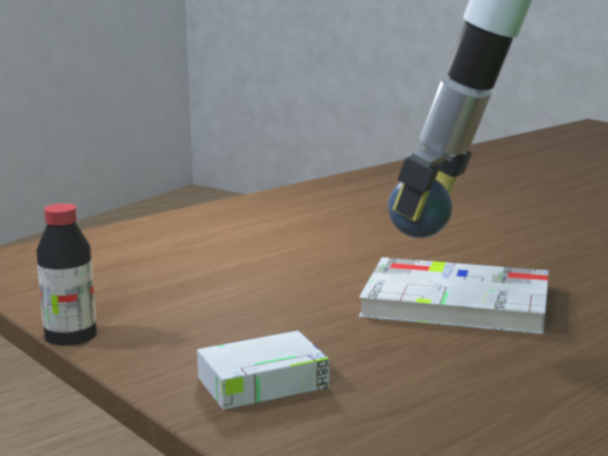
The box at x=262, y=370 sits 85.7 centimetres from the camera.
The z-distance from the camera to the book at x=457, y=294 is 104.1 centimetres.
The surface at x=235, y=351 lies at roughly 89.5 centimetres from the camera.
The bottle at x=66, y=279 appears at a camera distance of 95.9 centimetres.
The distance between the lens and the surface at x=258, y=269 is 118.6 centimetres.
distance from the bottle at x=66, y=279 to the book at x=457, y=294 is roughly 39.8 centimetres
